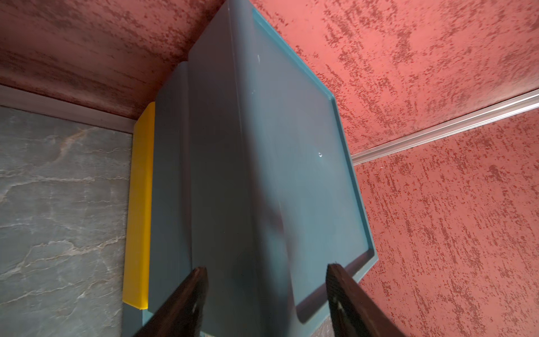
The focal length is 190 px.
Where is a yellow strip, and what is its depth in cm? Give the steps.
Location: (140, 204)
Edge pixels: (135, 307), (142, 114)
Size in pixels = sqrt((142 - 135)^2 + (307 - 114)^2) = 193 px
Real size: about 19.5 cm
Distance = focal length * real size / size in pixels = 190 * 19.5 / 193 = 19.2 cm
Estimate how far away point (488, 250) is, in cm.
49.4
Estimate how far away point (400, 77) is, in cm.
30.6
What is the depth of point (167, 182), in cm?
16.3
